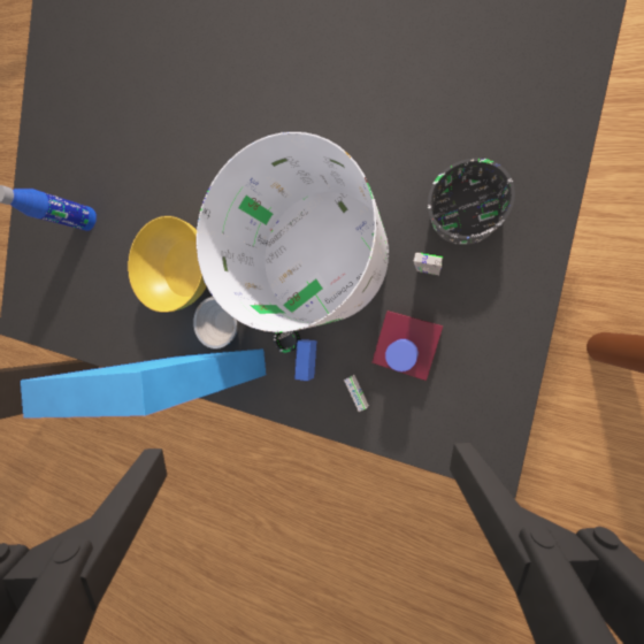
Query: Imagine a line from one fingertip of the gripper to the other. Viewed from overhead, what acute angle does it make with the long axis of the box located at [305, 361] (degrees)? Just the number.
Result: 85
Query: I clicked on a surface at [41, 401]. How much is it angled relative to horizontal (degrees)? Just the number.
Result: 0
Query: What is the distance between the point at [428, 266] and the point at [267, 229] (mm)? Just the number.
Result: 272
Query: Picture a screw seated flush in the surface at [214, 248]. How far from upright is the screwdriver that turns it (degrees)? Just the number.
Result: 87
